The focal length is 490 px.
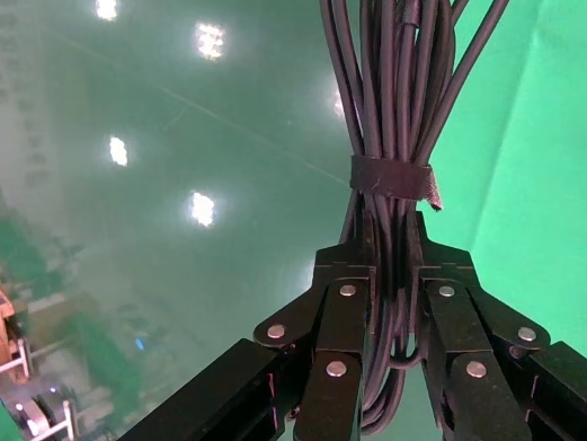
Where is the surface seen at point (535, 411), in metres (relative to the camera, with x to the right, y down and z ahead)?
(0.051, 0.041, 0.098)

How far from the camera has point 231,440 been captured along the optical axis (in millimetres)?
96

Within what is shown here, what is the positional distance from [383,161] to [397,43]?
33 millimetres

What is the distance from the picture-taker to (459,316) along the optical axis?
0.362 ft

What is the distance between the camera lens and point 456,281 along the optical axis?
12.5 cm

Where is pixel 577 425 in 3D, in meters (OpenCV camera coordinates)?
(0.054, 0.039, 0.087)

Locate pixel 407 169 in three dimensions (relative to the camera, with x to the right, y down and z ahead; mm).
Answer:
(33, -15, 138)

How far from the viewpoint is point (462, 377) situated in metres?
0.091

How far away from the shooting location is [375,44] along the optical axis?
135 mm

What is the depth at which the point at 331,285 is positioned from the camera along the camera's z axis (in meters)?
0.128

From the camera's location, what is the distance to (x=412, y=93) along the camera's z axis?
0.135 meters

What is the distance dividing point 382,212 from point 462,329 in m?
0.049

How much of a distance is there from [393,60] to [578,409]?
95 mm

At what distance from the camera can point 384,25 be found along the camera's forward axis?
130 mm

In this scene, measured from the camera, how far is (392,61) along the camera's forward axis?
13.1 centimetres
